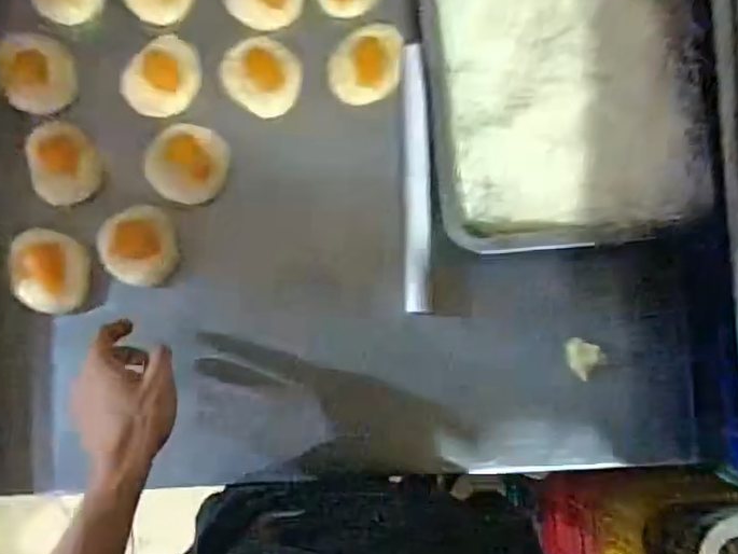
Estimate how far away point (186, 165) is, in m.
0.609
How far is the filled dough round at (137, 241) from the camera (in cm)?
61.2
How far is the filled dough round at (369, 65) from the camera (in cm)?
63.2
